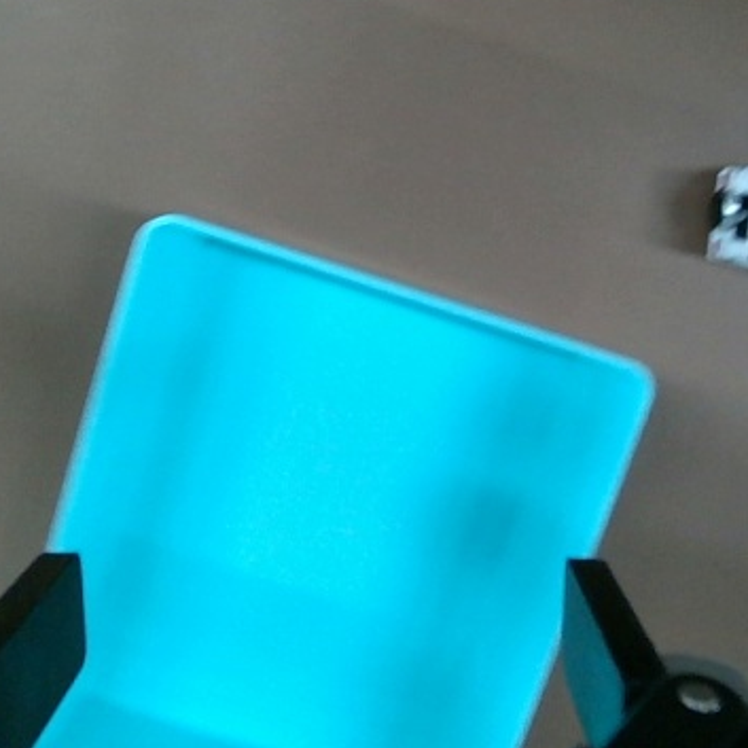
aim check on the turquoise bin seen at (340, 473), tolerance 1 in
Yes or no?
No
Range to the turquoise bin? Report lengths in inches.
18.1 in
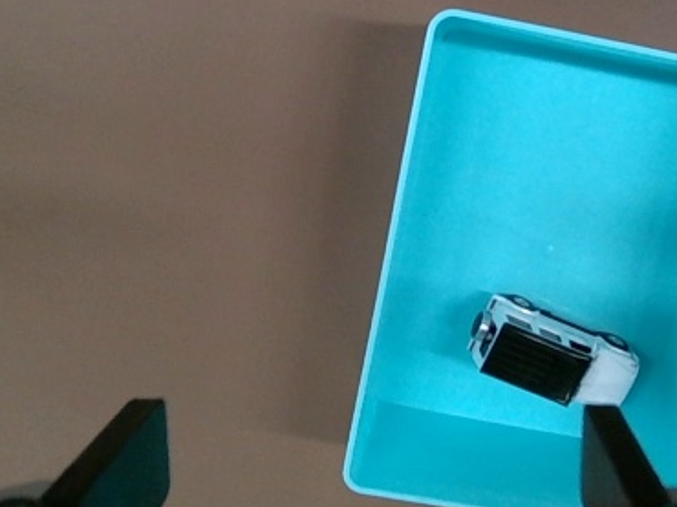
Range to the turquoise bin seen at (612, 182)? Report lengths in inches.
20.4 in
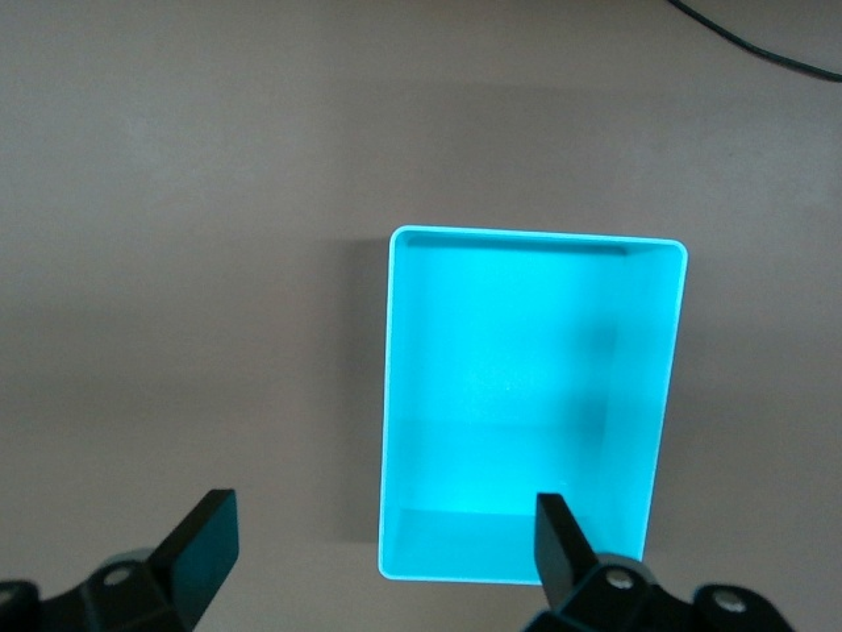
Range to the turquoise bin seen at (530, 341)? Report lengths in inches.
20.2 in
